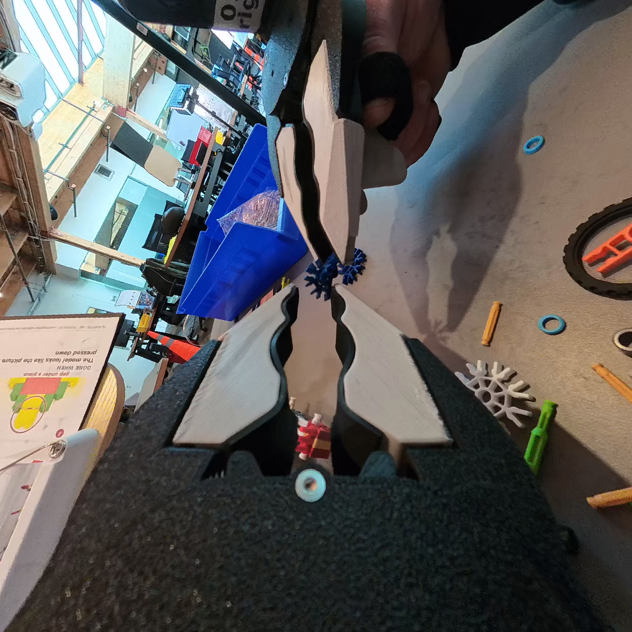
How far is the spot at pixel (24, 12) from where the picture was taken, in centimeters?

355.6 centimeters or so.

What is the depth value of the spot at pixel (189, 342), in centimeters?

It's 400.6 centimeters away.

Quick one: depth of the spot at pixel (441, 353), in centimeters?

It's 17.0 centimeters away.

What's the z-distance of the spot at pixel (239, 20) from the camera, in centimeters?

I'd estimate 15.6 centimeters.

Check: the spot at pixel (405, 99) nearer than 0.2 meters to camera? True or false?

true

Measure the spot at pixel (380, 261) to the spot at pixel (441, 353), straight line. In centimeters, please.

They're about 10.5 centimeters apart.

